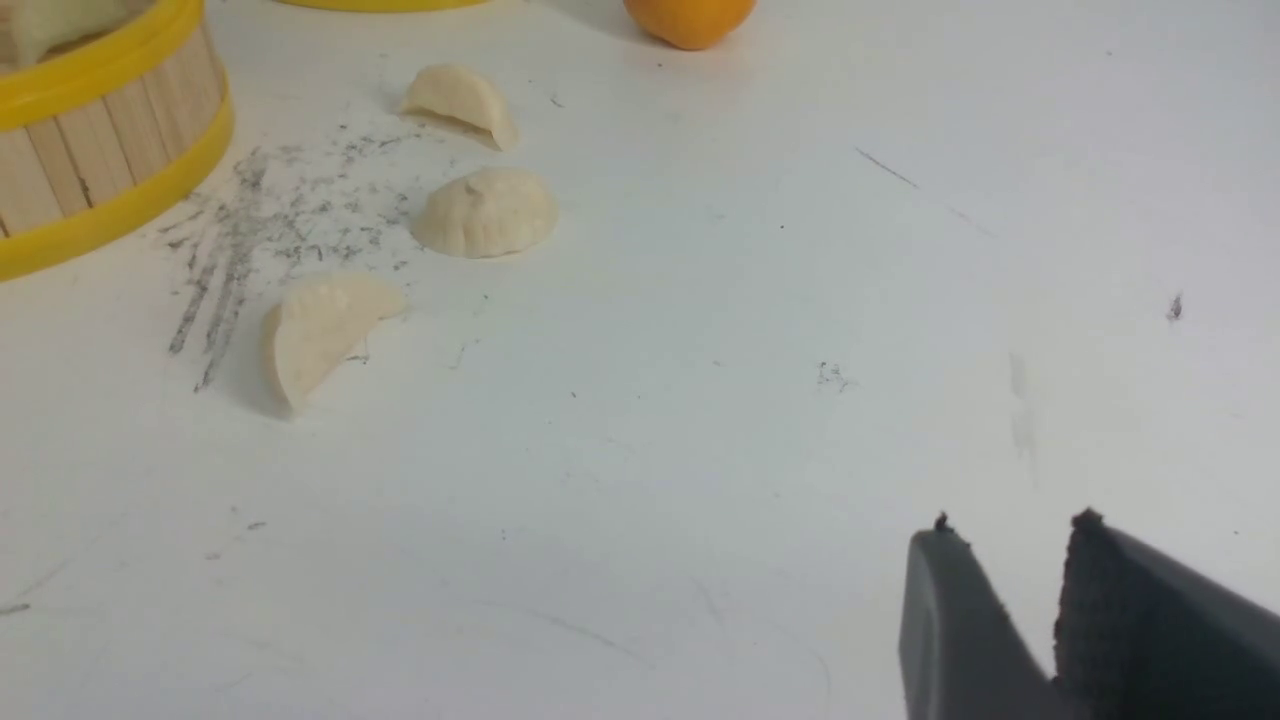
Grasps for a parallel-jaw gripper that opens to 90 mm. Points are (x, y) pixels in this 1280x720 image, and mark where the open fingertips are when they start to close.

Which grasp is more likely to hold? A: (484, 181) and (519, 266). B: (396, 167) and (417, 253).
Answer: A

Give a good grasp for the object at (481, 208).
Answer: [[423, 262], [561, 175]]

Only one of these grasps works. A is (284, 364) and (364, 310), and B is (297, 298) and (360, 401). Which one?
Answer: B

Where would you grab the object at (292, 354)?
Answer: [[225, 329], [395, 367]]

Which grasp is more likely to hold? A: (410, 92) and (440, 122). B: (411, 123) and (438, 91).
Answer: B

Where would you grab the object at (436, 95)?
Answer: [[386, 89], [540, 127]]

